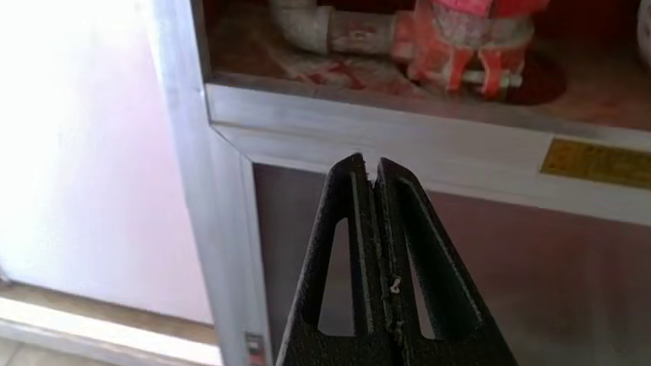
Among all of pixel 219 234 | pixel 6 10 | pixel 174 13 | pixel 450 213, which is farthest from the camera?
pixel 6 10

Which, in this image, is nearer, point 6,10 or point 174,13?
point 174,13

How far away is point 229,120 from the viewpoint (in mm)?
433

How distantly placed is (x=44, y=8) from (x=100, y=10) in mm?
77

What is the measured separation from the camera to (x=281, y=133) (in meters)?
0.431

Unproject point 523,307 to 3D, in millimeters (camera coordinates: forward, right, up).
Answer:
(517, 187, -118)

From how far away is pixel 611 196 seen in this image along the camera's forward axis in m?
0.401

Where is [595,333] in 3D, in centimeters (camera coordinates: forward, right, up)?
(52.4, 25.9, -14.5)

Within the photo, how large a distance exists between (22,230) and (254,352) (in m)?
0.593

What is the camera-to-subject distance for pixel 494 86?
0.393 meters

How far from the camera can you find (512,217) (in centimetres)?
43.9

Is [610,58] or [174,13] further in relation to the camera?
[610,58]

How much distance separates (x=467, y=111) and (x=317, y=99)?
10.8 centimetres

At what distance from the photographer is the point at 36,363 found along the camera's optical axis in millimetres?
1241

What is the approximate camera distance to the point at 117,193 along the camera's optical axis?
2.874 ft

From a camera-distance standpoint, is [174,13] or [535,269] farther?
[535,269]

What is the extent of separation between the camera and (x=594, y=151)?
380mm

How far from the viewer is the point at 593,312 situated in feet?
1.649

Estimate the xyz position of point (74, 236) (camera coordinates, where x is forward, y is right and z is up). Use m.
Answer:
(0.991, -0.457, -0.097)

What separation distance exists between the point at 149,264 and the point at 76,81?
39.3cm

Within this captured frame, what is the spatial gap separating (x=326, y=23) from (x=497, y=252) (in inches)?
9.47

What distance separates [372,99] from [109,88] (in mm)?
462

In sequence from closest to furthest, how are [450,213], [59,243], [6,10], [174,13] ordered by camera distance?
[174,13] < [450,213] < [6,10] < [59,243]
